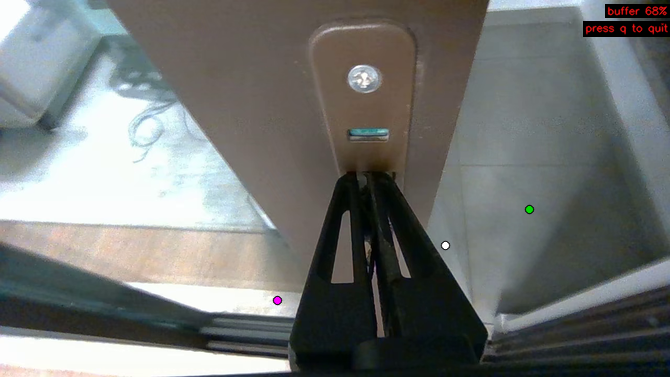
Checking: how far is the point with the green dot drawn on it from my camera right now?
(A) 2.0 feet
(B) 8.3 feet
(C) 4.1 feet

(C)

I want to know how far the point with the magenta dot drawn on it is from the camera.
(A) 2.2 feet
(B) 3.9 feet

(B)

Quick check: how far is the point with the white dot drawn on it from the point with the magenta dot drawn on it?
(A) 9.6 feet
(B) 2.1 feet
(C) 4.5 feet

(B)

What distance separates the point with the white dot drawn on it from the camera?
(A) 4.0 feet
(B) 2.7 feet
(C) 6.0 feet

(A)

